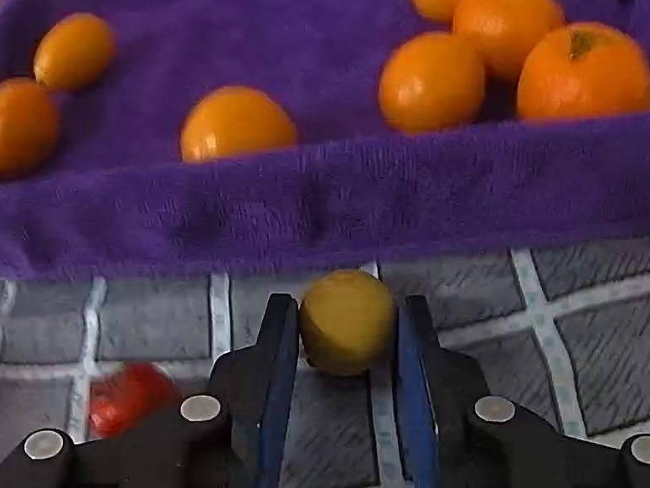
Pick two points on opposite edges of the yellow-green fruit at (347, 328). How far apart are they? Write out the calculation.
Real size ≈ 2.4 cm
Edge pixels: (344, 270), (350, 375)
Size in the image = √((350 - 344)² + (375 - 270)²) = 105 px
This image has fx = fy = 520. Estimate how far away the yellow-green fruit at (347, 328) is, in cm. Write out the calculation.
Distance from the camera = focal length × real size / size in the image = 520 × 2.4 / 105 = 11.9 cm
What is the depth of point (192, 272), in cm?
14.1
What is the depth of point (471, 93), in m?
0.144
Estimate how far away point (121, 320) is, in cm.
13.8
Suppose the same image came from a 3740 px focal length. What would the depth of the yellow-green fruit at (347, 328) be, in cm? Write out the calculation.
Distance from the camera = focal length × real size / size in the image = 3740 × 2.4 / 105 = 85.5 cm
